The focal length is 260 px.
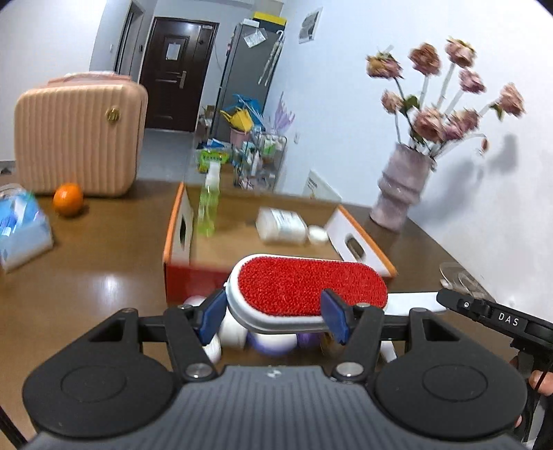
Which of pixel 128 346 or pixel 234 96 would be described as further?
pixel 234 96

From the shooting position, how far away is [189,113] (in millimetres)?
4096

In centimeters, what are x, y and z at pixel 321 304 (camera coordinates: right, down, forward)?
(2.6, 4.0, 13.9)

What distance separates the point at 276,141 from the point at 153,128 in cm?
318.1

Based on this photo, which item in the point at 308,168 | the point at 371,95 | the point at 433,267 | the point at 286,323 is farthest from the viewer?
the point at 308,168

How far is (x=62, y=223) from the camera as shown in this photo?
0.346m

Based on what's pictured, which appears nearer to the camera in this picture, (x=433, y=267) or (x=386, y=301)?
(x=386, y=301)

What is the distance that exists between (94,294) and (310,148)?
1626 millimetres

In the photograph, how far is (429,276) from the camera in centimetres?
52.2

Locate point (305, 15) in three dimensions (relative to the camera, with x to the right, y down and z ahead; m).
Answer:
(0.289, -2.096, 1.839)

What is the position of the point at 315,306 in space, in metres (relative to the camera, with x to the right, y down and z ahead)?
(0.024, 0.045, 0.150)

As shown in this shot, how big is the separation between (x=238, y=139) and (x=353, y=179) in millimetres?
1695

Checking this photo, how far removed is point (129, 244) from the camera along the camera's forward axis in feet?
1.194

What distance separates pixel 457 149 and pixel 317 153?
102.4cm

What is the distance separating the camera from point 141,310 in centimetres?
27.2

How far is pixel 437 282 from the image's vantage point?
50.9 cm

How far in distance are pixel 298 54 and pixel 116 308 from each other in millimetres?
2441

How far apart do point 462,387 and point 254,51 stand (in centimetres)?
314.6

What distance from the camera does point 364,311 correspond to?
10.0 centimetres

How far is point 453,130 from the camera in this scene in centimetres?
46.5

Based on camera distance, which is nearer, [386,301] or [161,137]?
[386,301]

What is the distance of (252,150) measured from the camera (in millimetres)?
2178

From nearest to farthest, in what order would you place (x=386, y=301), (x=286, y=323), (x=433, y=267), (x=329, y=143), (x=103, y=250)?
(x=286, y=323)
(x=386, y=301)
(x=103, y=250)
(x=433, y=267)
(x=329, y=143)
